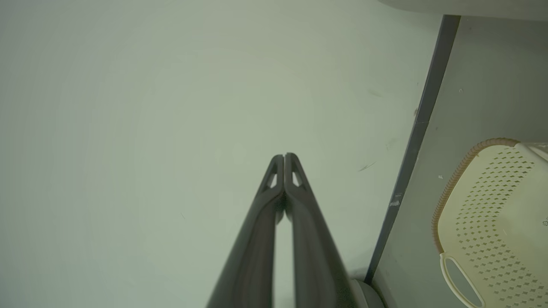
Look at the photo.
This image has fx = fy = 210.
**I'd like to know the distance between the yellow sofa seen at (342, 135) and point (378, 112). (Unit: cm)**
I can't find the yellow sofa in this picture.

